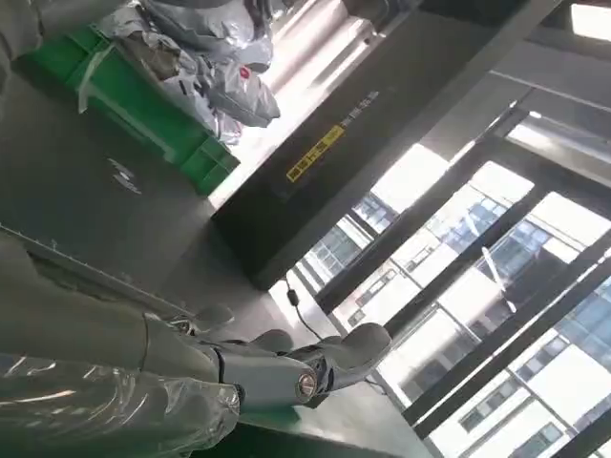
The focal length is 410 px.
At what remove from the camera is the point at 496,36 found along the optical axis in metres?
0.456

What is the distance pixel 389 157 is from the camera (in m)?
0.474

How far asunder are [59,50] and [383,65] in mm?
407

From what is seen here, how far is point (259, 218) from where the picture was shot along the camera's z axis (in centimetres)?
51.3

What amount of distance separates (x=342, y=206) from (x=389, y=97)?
14.4cm

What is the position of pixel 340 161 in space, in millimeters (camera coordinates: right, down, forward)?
(40, -79, 492)

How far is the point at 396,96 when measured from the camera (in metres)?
0.494

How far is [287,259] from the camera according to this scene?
0.484 metres

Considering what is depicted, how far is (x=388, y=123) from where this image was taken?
1.579 feet

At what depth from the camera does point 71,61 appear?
0.503m

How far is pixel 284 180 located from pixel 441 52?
9.32 inches

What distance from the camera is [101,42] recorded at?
514 mm

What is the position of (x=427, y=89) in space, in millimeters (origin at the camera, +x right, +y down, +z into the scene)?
(136, -158, 475)

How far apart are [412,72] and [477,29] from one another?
8.0cm

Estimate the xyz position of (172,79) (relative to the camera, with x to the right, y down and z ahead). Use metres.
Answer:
(-0.182, -0.204, 0.552)

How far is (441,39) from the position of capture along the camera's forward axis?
0.499 m
